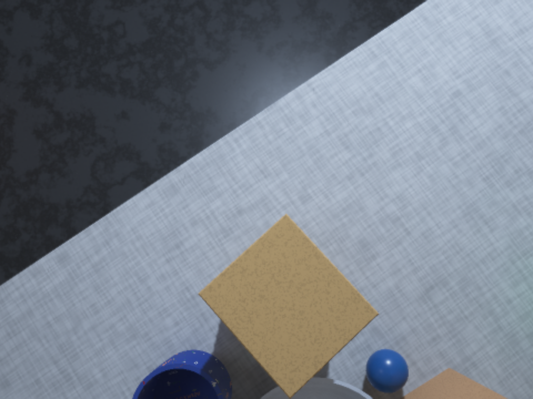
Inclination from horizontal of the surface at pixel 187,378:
0 degrees
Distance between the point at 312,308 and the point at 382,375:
223 millimetres
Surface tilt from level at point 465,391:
90 degrees
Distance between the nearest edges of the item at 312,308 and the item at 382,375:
67 millimetres
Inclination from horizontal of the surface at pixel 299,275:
0 degrees
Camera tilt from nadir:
8 degrees
